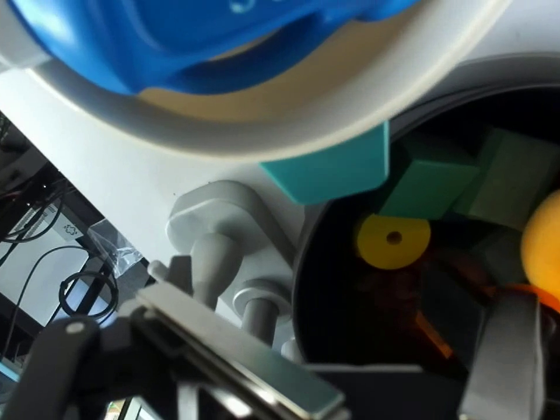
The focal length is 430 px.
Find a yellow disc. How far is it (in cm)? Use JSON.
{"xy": [392, 240], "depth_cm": 20.9}
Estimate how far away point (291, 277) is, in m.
0.24
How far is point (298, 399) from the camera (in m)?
0.07
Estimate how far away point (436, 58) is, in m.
0.09
